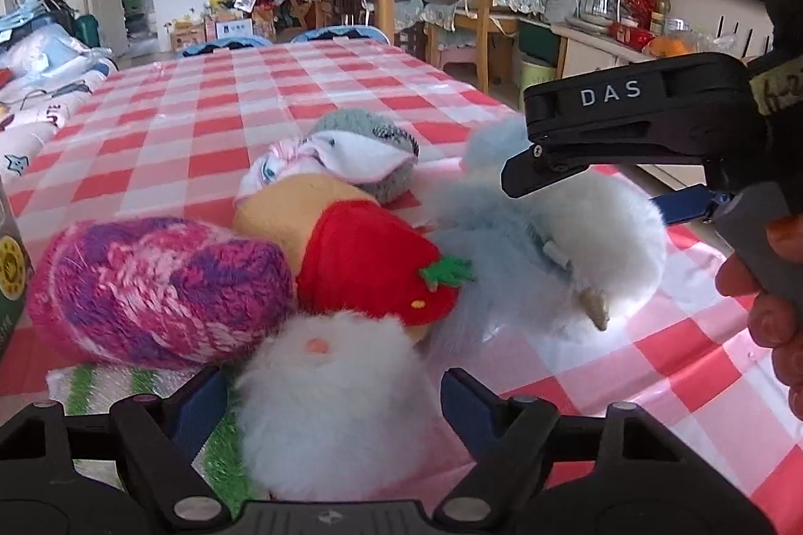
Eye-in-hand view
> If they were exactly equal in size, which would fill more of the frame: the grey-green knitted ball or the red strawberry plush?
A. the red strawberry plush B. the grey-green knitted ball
A
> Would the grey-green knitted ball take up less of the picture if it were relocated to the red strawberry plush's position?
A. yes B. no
B
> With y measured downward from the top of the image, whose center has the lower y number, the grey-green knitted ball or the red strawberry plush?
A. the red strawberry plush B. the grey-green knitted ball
B
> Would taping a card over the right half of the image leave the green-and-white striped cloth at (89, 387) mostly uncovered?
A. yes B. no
A
